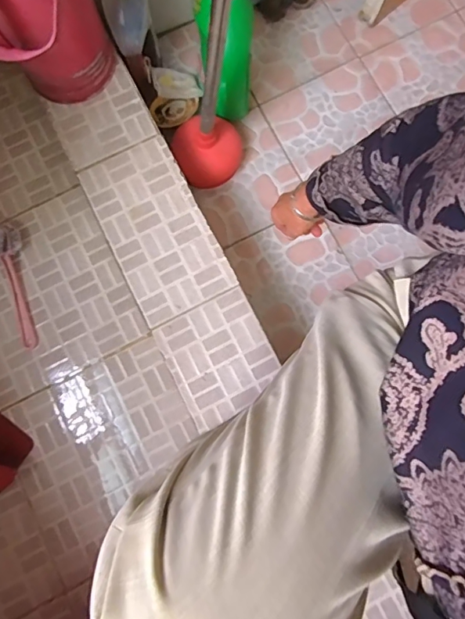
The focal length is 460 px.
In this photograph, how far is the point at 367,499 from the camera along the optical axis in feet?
1.11

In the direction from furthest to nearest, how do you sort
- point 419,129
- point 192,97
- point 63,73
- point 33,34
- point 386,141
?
point 192,97, point 63,73, point 33,34, point 386,141, point 419,129

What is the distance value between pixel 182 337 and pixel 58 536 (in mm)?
366

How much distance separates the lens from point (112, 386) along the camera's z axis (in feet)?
2.57

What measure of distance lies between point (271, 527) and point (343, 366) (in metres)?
0.14

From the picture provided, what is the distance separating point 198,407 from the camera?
2.403ft

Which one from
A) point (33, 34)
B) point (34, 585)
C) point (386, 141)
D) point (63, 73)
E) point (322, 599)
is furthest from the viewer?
point (34, 585)

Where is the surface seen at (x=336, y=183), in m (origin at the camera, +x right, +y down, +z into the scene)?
(0.117, -0.144, 0.509)

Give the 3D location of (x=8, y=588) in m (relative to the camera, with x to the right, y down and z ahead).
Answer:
(-0.341, 0.418, 0.737)

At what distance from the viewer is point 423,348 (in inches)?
11.25

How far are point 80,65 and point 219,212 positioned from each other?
1.219ft

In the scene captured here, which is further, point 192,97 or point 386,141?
point 192,97

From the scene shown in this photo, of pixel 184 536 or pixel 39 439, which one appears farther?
pixel 39 439

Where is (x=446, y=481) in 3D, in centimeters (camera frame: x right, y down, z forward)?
(12.3, 9.8, 28.6)

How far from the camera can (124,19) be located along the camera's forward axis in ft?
2.31

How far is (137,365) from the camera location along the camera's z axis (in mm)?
789

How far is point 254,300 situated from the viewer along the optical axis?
900 millimetres

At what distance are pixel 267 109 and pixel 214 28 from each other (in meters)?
0.41

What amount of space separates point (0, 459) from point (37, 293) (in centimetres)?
26.0

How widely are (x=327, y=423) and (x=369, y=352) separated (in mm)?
84

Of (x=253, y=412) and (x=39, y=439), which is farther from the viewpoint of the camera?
(x=39, y=439)

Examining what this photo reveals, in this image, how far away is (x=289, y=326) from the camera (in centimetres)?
90.0

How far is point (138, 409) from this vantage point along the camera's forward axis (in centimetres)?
78.0
